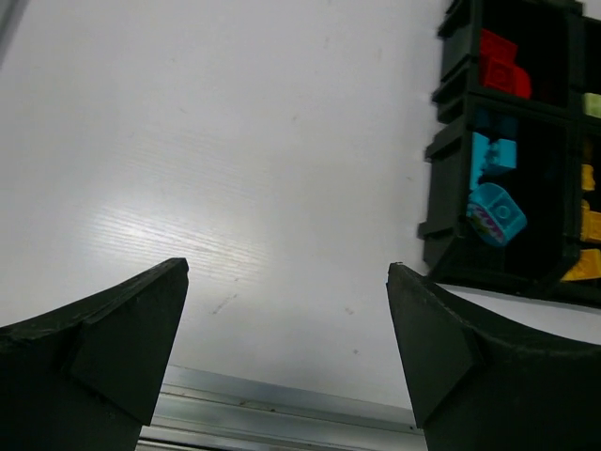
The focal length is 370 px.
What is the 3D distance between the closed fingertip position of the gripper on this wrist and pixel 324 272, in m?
0.23

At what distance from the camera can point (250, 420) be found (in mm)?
349

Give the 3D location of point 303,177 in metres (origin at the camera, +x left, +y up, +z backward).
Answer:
(-0.003, 0.054, -0.388)

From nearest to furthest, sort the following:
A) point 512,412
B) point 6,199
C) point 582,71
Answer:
point 512,412
point 6,199
point 582,71

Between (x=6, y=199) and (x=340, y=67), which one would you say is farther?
(x=340, y=67)

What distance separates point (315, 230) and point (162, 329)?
0.27 metres

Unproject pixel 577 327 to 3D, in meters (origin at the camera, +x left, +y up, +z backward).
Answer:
(-0.317, -0.112, -0.416)

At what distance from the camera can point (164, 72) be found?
0.38 metres

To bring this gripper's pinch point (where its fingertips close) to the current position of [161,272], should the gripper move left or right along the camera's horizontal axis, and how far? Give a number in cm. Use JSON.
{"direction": "left", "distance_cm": 4.1}

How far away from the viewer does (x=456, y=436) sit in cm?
8.5

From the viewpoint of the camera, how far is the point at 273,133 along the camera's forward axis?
39.0 cm

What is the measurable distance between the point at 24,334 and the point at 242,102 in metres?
0.35

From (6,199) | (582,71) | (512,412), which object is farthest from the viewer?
(582,71)

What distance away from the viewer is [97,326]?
8.5 cm

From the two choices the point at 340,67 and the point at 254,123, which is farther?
the point at 340,67

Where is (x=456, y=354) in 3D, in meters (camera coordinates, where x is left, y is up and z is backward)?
(-0.036, -0.029, -0.083)

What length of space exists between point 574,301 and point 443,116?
242 millimetres

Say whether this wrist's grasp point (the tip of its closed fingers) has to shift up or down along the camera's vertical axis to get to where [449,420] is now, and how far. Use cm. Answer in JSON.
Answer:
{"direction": "down", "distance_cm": 3.0}

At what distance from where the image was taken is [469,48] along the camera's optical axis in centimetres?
35.9

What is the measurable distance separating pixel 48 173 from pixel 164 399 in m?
0.24

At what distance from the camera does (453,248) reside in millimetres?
331

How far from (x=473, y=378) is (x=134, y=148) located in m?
0.37

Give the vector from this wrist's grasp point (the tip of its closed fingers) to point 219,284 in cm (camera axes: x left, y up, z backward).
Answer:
(7.3, -3.7, -20.9)

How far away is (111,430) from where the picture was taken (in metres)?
0.09

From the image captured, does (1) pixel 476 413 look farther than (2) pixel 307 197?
No

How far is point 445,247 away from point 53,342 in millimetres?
321

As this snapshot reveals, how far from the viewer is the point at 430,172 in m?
0.41
